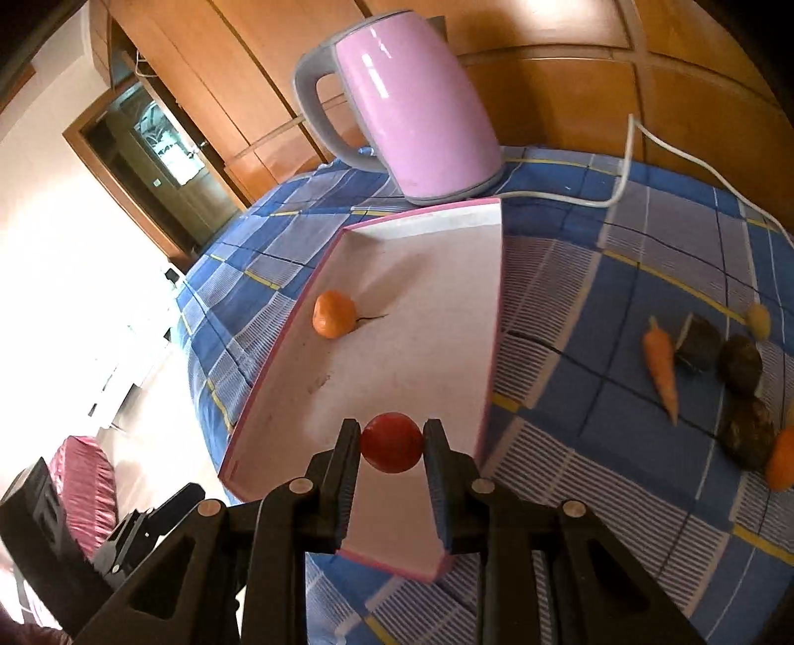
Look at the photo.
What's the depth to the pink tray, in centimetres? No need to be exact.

28 centimetres

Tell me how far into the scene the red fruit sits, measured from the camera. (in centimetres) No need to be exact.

11 centimetres

